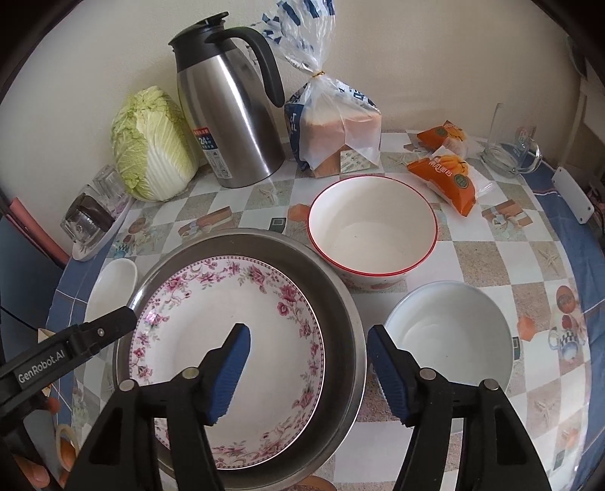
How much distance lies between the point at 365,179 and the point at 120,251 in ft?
1.41

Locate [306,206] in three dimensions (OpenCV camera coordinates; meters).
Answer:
(0.000, -0.078, 0.292)

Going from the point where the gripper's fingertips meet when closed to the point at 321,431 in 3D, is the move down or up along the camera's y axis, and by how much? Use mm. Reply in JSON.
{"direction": "down", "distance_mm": 68}

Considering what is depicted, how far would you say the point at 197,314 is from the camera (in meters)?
0.20

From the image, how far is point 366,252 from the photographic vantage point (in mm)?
241

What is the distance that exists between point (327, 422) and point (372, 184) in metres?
0.21

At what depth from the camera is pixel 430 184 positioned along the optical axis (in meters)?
0.27

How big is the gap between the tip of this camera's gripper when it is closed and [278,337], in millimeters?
64

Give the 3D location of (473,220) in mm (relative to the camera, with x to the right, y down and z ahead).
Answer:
(213, -58, 237)

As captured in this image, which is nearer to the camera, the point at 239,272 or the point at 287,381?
the point at 287,381

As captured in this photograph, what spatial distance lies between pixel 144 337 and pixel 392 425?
0.24 m

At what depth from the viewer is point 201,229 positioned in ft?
1.02

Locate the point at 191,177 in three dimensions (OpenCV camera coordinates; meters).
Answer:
(-0.215, -0.166, 0.371)

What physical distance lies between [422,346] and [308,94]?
0.980ft

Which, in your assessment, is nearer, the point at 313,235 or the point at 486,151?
the point at 313,235

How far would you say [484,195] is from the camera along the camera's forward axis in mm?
254

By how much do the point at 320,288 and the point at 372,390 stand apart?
0.331 ft

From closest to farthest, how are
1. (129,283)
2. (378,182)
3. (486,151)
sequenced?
(378,182) → (129,283) → (486,151)

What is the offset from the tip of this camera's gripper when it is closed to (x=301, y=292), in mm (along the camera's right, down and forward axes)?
(-5, -17, 42)

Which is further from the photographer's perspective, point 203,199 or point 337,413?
point 203,199

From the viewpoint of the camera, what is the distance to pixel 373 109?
237 mm

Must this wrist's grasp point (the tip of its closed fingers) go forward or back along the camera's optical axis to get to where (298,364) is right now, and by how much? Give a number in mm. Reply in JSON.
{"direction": "forward", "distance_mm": 39}

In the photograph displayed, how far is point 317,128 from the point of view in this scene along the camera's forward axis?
23.6cm

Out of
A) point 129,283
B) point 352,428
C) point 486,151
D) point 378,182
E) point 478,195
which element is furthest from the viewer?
point 486,151

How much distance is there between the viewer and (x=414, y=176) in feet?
0.96

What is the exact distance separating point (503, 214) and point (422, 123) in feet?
0.79

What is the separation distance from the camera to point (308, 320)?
166 mm
